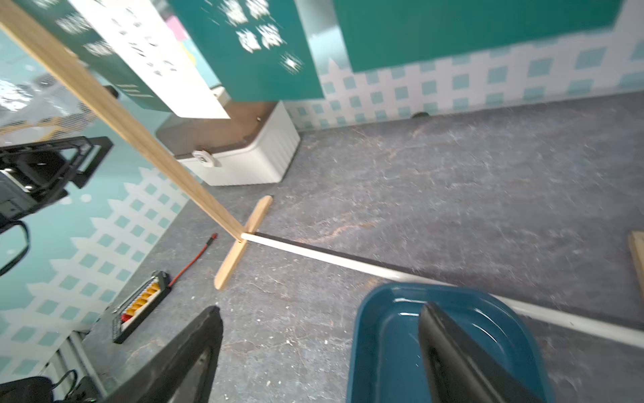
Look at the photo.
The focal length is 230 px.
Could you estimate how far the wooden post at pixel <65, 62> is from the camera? 9.8 inches
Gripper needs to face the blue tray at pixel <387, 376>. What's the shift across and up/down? right 3.2 inches, down 8.6 inches
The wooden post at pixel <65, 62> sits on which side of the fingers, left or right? left
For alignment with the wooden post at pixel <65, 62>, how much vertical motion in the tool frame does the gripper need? up 3.9 inches
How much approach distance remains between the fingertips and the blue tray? 3.6 inches
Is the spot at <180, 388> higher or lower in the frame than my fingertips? lower
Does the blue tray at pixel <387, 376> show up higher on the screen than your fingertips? no
